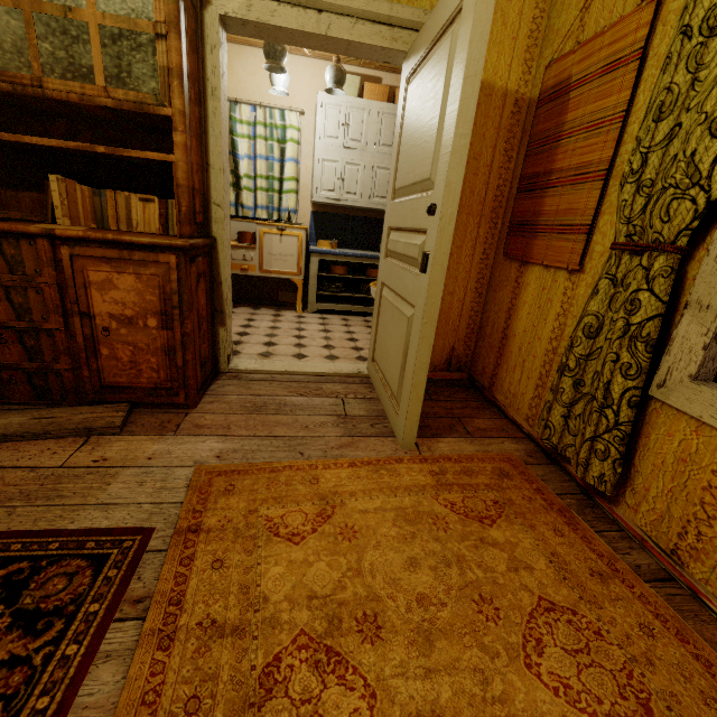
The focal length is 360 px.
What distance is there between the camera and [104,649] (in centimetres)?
95

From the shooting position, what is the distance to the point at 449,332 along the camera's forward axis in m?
2.86

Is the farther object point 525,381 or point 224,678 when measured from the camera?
point 525,381

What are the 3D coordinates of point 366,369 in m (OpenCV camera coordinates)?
(0.07, 0.09, 2.93)

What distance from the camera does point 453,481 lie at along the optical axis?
5.65 feet

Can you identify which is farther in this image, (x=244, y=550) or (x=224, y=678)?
(x=244, y=550)

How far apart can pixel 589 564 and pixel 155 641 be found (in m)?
1.47

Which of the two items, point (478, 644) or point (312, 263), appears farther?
point (312, 263)

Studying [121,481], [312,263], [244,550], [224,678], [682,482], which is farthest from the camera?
[312,263]

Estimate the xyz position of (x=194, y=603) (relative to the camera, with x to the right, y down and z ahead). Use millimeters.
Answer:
(-488, 727, 1065)

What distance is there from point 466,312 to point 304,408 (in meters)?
1.48

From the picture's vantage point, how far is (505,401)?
2471 mm

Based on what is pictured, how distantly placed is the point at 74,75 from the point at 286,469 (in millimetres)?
2052

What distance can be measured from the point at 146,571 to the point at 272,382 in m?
1.52

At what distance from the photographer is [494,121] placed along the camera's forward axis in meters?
2.37

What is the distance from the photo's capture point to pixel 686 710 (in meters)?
0.94

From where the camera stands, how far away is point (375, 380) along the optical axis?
2584mm

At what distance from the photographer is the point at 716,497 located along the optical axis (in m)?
1.23

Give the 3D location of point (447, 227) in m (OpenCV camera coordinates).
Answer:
(0.38, -0.56, 1.54)

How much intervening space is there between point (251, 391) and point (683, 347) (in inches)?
88.0

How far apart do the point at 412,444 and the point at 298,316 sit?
292 centimetres

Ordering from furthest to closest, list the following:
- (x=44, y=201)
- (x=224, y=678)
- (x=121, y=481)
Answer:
(x=44, y=201) > (x=121, y=481) > (x=224, y=678)

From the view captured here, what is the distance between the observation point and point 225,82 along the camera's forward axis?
2193 millimetres
